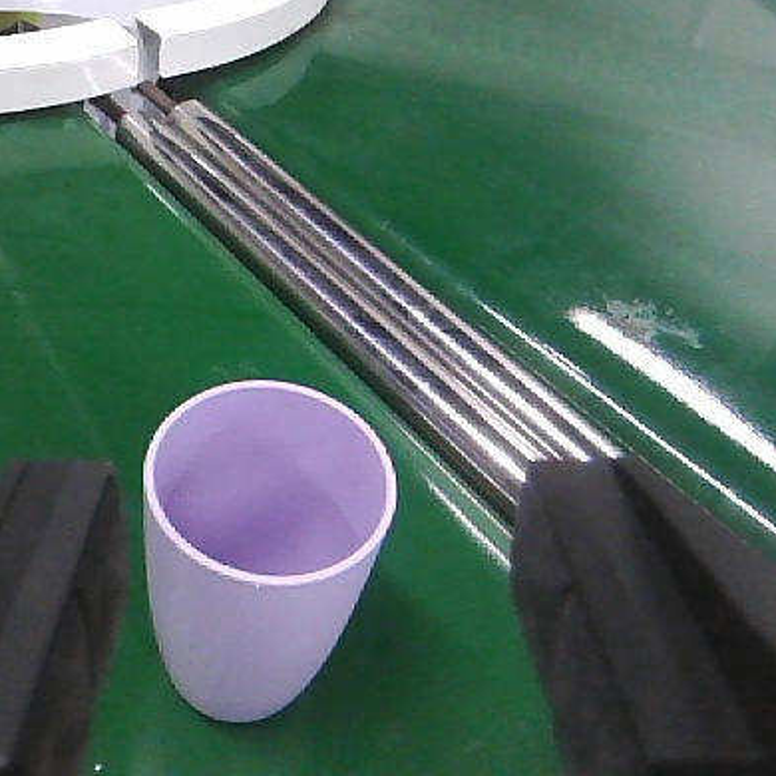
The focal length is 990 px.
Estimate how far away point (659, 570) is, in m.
0.09
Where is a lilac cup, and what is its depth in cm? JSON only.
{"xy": [269, 482], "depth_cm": 35.4}
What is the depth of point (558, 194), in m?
0.65
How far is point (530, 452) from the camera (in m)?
0.47
